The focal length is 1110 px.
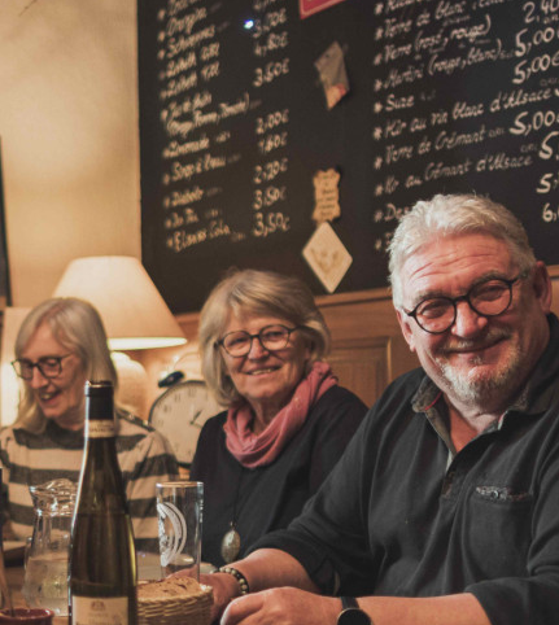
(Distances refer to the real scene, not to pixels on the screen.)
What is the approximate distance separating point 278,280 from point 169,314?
1.62 metres

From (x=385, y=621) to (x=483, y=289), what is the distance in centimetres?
64

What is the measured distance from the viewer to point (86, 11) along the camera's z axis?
4.95 meters

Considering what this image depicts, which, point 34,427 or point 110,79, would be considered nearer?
point 34,427

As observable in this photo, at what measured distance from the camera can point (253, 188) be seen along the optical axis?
14.1 feet

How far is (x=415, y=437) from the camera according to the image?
1.86m

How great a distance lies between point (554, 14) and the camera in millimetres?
3151

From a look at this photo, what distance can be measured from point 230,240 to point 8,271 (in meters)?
0.97

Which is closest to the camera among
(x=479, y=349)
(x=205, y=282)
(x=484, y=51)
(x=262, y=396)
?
(x=479, y=349)

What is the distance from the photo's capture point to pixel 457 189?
11.3ft

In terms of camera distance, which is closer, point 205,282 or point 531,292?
point 531,292

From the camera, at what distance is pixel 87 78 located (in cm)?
493

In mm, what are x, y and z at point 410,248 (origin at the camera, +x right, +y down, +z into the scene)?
(216, -105, 1897)

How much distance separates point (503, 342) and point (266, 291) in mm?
1019

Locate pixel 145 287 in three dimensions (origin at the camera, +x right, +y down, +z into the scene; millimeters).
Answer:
(-517, -98, 4295)

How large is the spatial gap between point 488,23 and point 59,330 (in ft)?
4.98

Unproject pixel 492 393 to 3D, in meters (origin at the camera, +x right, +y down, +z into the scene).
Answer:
(0.32, 0.13, 1.73)

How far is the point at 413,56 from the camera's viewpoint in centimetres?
361

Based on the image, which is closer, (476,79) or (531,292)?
(531,292)

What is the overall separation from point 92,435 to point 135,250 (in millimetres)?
3863

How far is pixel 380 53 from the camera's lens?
3.75 m

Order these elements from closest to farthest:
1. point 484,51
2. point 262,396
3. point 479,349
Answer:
point 479,349, point 262,396, point 484,51

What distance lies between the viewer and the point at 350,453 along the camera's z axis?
6.48 ft
